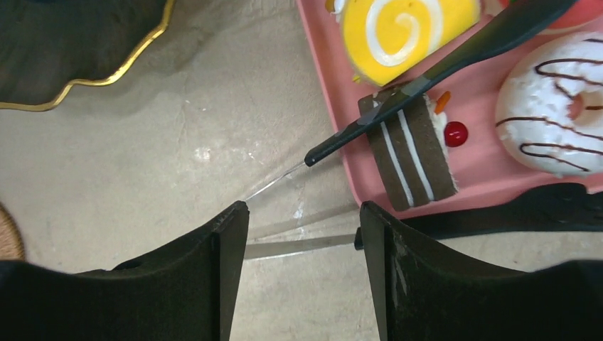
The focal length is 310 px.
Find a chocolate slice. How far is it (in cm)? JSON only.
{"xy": [407, 145], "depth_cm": 16.0}
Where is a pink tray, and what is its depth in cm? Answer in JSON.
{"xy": [493, 177], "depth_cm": 18.4}
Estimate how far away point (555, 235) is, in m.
0.187
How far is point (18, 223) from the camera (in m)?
0.242
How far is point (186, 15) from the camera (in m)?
0.186
